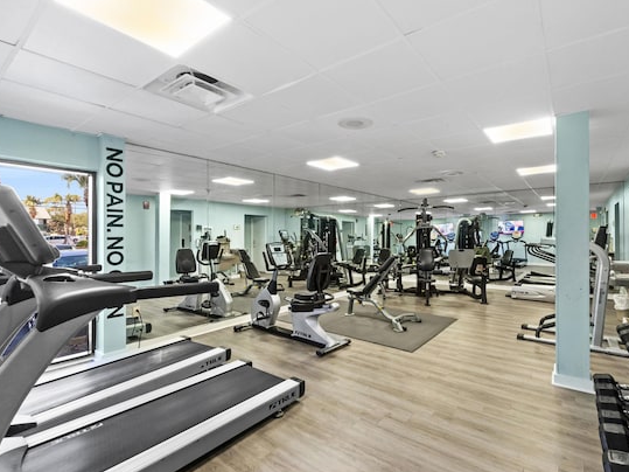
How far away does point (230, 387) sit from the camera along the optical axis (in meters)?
2.54

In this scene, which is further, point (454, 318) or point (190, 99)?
point (454, 318)

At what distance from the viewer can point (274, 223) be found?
7.01 m

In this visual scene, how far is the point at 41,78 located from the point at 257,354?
10.0ft

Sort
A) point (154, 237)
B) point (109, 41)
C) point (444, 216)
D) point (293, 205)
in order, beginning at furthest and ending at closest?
point (444, 216) → point (293, 205) → point (154, 237) → point (109, 41)

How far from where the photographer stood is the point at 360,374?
3.04 meters

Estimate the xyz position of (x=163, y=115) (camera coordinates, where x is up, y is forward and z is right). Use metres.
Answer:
(1.17, 3.26, -1.45)

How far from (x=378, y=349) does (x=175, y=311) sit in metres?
3.84

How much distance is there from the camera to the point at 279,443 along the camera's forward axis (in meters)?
2.07

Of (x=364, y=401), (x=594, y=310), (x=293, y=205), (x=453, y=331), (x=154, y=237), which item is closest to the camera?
(x=364, y=401)

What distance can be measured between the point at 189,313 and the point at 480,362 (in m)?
4.59

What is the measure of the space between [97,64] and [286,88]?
1287mm

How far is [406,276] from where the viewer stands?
10.4 m

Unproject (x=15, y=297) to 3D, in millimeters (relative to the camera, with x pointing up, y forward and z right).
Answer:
(-224, 1251, -1079)

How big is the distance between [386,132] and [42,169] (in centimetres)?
376

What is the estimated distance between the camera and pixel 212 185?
5.72 metres

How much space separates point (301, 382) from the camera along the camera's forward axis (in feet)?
8.34

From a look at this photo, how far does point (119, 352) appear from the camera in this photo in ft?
12.6

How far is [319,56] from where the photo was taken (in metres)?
2.15

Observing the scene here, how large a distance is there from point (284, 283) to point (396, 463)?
7.30m

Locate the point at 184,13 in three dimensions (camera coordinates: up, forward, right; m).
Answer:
(1.19, 1.79, -0.68)

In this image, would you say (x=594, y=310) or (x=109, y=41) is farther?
(x=594, y=310)

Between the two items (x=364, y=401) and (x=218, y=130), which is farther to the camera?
(x=218, y=130)
